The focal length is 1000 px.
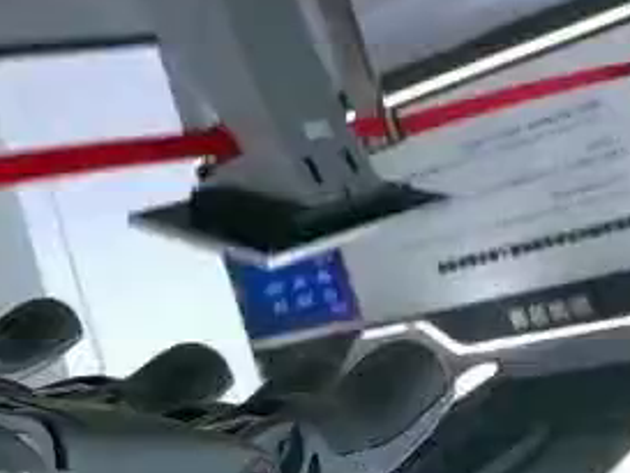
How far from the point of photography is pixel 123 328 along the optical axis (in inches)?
153.82

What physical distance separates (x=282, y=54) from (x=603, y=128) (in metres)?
6.289

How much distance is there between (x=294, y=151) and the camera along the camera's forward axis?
159.0cm

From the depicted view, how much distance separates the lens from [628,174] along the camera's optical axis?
7.539 meters

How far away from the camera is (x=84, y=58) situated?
4100mm

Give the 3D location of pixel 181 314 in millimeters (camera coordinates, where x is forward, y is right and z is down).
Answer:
(4143, -561, 317)

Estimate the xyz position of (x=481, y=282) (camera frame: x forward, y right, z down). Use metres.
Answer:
(7.860, 1.230, 0.328)

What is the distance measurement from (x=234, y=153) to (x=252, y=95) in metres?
0.141

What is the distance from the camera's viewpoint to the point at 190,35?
5.473 feet

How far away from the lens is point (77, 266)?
380.8 cm

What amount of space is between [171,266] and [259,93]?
8.678 feet

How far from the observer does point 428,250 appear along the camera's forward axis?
793.4 cm

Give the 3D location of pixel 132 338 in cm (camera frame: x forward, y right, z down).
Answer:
(393.2, -72.3, 39.4)

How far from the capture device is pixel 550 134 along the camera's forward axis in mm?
7636

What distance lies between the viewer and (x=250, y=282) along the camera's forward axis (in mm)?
8130
